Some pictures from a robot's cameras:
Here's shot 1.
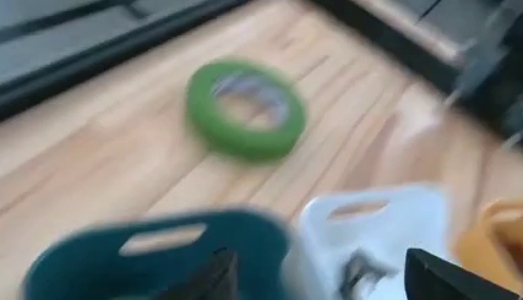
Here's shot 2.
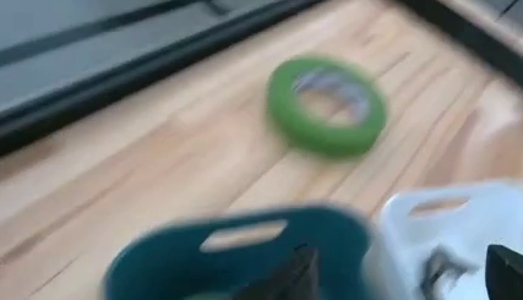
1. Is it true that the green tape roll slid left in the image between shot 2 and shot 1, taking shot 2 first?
yes
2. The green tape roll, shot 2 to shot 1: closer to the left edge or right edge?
left edge
